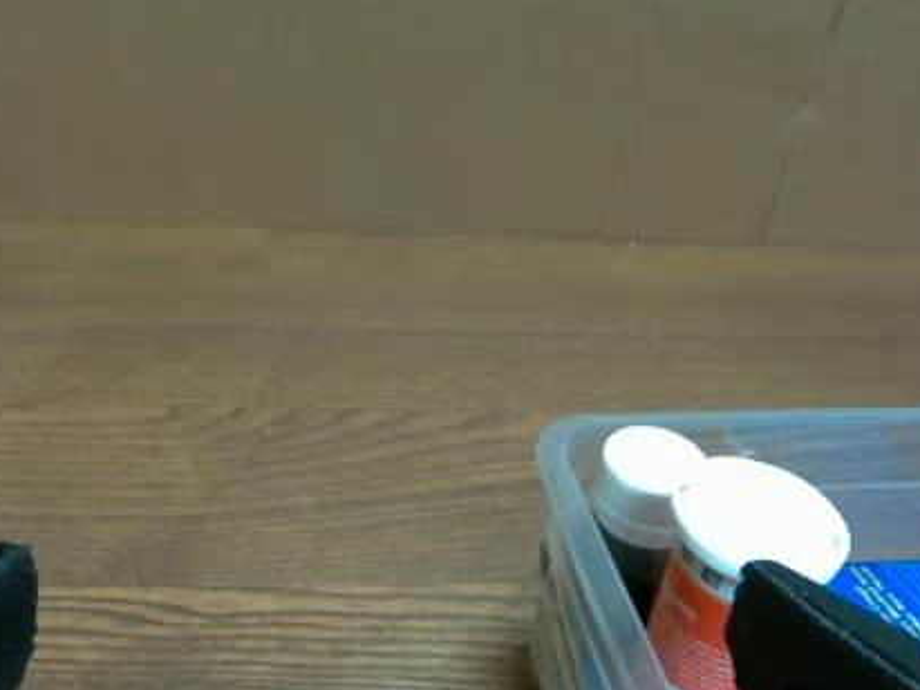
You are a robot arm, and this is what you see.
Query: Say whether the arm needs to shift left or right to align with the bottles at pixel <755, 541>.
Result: The answer is right.
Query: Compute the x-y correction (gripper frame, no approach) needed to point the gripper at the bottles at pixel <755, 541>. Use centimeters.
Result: It's 7.6 cm right and 2.9 cm down.
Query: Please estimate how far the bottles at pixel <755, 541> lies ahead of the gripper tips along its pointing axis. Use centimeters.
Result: 4.1 cm from the fingertips.
